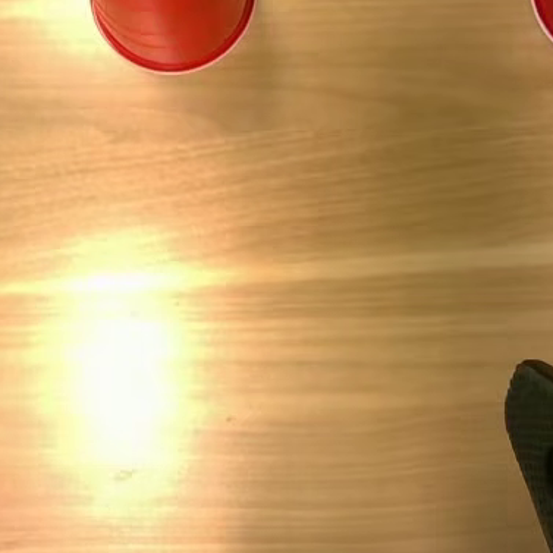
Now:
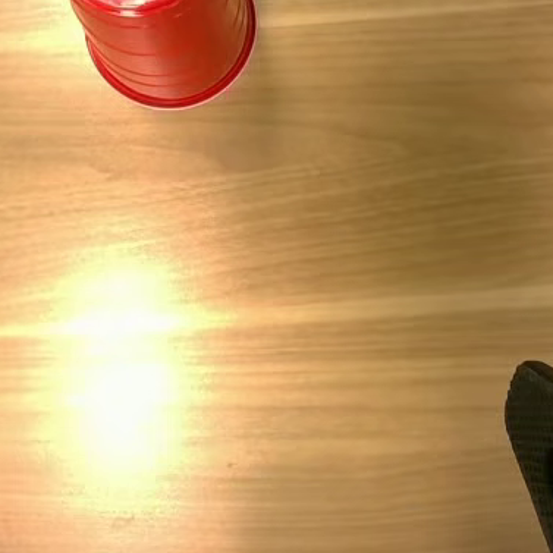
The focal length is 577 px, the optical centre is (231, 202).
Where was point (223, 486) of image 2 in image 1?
[222, 439]
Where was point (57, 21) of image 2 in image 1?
out of view
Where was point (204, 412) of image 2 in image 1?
[203, 367]
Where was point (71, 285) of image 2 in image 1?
[75, 243]
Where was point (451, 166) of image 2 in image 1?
[443, 128]
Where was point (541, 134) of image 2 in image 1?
[532, 97]
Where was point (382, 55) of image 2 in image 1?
[376, 21]
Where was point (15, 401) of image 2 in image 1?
[21, 356]
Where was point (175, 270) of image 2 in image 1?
[176, 229]
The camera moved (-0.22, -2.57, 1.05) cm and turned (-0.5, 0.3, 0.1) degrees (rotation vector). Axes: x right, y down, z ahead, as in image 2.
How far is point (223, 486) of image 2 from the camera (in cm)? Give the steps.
Same point in image 1: (222, 439)
Lens distortion: small
Without the rotation = (222, 439) rotated by (0.5, -0.3, -0.1) degrees = (219, 433)
Parallax in y = 433 − 486 = -53 px
Pixels from centre = 433 − 202 = 231 px
Depth = (focal length × move down − pixels from centre × move ahead) / parallax = (577 × (-2.57) − 231 × 1.05) / (-53) = (-1482.89 − 242.55) / (-53) = -1725.44 / (-53) = 32.6 cm
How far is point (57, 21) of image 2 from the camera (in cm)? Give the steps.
Same point in image 1: out of view, so can't triangulate
Depth ≈ 32.2 cm
